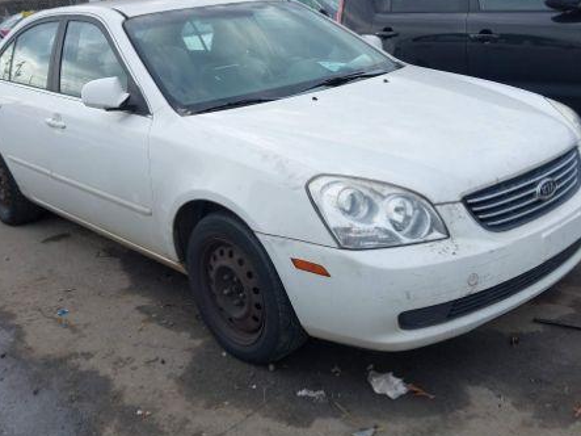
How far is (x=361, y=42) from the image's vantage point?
176 inches

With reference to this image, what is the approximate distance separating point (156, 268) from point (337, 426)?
2059 millimetres

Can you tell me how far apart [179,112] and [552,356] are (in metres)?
2.04

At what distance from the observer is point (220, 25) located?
402cm

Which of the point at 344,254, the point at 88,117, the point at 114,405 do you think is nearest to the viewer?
the point at 344,254

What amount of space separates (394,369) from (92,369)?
1.44 metres

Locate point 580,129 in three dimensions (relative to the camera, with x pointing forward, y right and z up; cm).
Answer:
(358, 145, 44)

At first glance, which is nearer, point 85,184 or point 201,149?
point 201,149

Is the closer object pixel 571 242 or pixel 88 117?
pixel 571 242

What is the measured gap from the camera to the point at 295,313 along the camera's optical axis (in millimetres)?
2974

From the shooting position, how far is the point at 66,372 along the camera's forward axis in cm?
349

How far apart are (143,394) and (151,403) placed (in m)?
0.09

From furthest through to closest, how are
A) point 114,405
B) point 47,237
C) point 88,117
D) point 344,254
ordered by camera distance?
point 47,237
point 88,117
point 114,405
point 344,254

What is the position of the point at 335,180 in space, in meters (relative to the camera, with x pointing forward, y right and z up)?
(2.77, 0.17, 0.14)

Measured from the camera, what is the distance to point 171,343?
3.67m

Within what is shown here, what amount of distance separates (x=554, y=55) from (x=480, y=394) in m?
3.64

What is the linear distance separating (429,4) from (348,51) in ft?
8.67

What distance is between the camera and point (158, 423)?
303 centimetres

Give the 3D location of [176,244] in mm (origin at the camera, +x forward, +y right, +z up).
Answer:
(3577, -566, -132)

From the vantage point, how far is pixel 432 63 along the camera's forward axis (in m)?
6.52

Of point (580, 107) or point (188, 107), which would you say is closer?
point (188, 107)

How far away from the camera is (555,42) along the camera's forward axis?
18.6ft

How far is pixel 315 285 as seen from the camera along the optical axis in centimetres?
281
